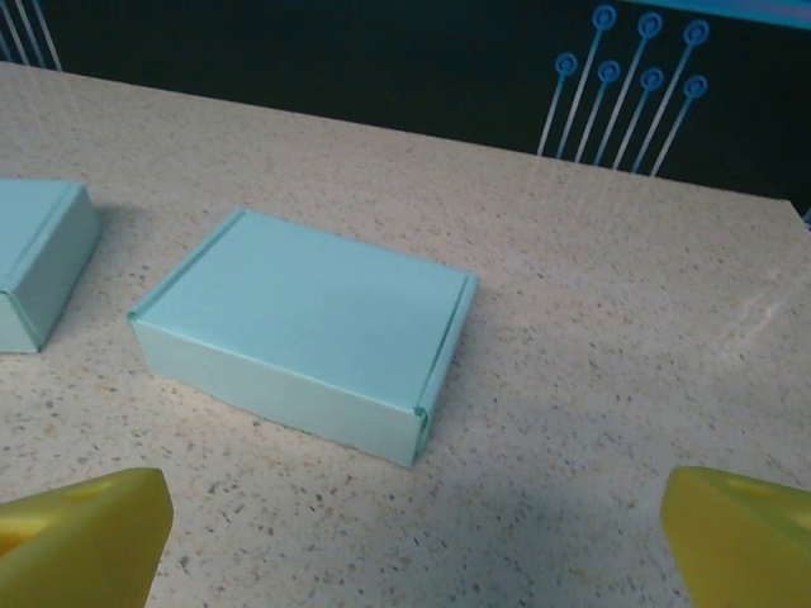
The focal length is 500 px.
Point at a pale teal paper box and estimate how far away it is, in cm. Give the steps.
Position in the image: (322, 332)
Opposite edges: (165, 279), (445, 372)
Apparent size = √((445 − 165)² + (372 − 279)²) = 295 px
Actual size ≈ 15.1 cm
Depth = focal length × actual size ÷ apparent size = 500 × 15.1 ÷ 295 = 25.6 cm
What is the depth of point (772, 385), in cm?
30.0
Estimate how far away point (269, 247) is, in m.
0.280
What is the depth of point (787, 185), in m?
0.458
